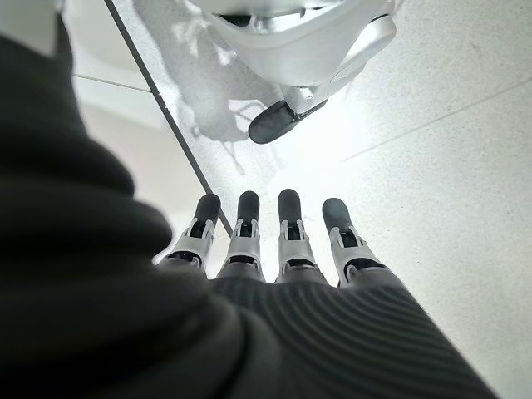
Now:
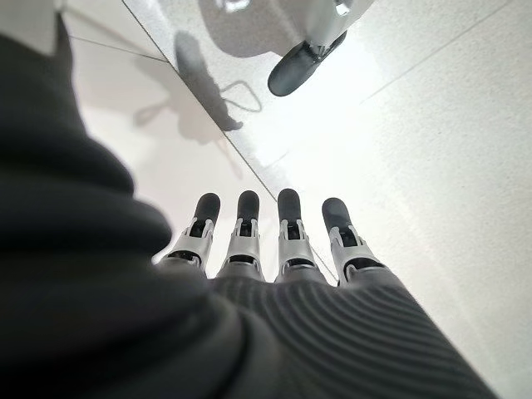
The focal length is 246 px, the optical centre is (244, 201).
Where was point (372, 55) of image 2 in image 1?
[349, 124]
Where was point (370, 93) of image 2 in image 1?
[342, 158]
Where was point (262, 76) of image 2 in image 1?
[244, 122]
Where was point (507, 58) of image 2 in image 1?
[475, 150]
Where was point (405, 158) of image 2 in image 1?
[367, 224]
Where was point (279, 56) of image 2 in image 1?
[262, 107]
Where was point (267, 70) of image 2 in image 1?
[249, 117]
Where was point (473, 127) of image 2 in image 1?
[434, 207]
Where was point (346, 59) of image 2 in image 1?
[324, 123]
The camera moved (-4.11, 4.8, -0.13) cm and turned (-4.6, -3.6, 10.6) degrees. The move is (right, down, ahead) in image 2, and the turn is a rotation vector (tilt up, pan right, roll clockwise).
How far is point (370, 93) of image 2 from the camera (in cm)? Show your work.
In image 1: (342, 158)
Lens distortion: small
Without the rotation = (342, 158) rotated by (4.6, 3.6, -10.6) degrees = (351, 116)
Parallax in y = 116 - 93 = 23 px
Pixels from centre = 116 - 201 = -85 px
Depth = (focal length × move down - pixels from centre × move ahead) / parallax = (246 × 4.8 - (-85) × (-0.13)) / 23 = (1180.8 - 11.05) / 23 = 1169.75 / 23 = 50.9 cm
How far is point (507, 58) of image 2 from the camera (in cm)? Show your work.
In image 1: (475, 150)
Lens distortion: too large to triangulate
Depth ≈ 47.1 cm
